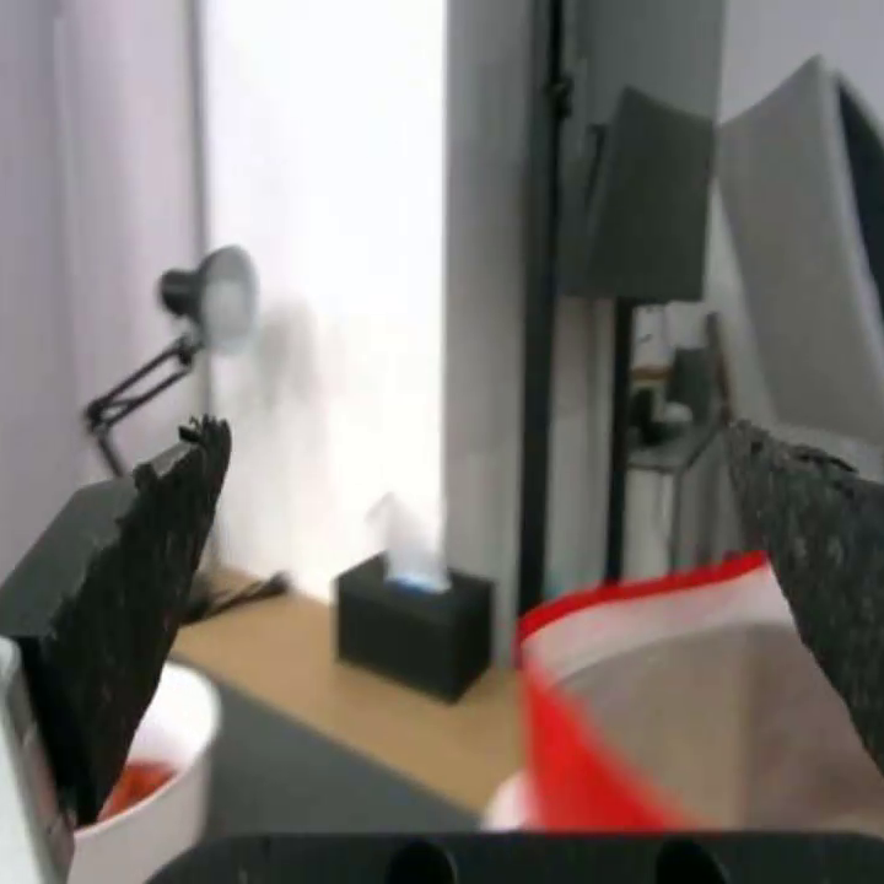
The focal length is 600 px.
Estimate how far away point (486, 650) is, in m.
0.853
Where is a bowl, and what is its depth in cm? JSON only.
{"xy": [130, 845], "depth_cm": 47.4}
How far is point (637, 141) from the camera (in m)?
1.019
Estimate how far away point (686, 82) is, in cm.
131.3
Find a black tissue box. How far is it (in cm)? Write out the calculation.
Location: (429, 640)
Endpoints: (336, 611), (490, 644)
Apparent size = √((490 − 336)² + (644 − 611)²) = 157 px
Physical size ≈ 22.3 cm
Depth = focal length × physical size / apparent size = 600 × 22.3 / 157 = 85.2 cm
